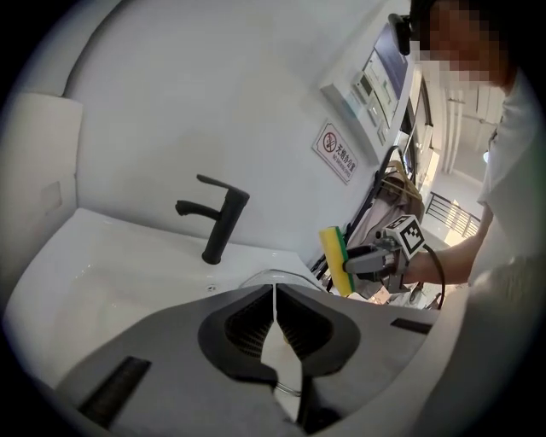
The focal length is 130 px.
* **can see the sponge:** Yes
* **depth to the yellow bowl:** Not in frame
* **camera depth of the spot at pixel (341, 281):** 0.223 m
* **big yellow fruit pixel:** Not in this picture
* **the spot at pixel (294, 109) vs the spot at pixel (178, 174) closest:** The spot at pixel (178, 174)
